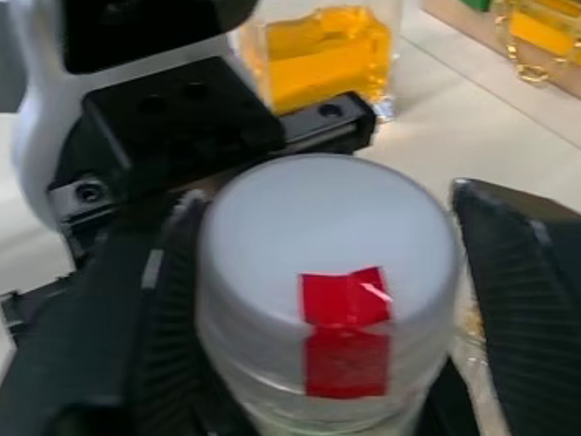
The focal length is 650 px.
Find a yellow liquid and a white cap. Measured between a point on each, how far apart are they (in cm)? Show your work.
Yellow liquid: pixel (324, 55), depth ≈ 38.0 cm
White cap: pixel (302, 214), depth ≈ 9.7 cm
Gap in the image plane ≈ 7.3 cm
Depth gap = 38.0 − 9.7 = 28.3 cm
Total distance = √(gap in the image plane² + depth gap²) = √(7.3² + 28.3²) = 29.2 cm
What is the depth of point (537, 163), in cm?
38.8
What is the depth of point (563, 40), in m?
0.42
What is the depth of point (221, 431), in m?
0.10
